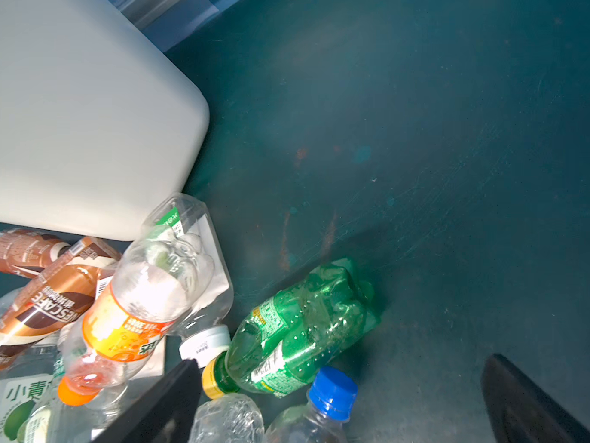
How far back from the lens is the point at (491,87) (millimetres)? Depth: 222 mm.
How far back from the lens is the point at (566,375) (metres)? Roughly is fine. About 0.16 m.
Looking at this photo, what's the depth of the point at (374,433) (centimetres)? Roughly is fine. It's about 21 cm away.
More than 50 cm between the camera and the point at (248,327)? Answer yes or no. No
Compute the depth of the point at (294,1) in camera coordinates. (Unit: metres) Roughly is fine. That's 0.38 m.
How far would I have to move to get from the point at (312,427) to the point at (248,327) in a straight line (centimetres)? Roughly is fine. About 9 cm.
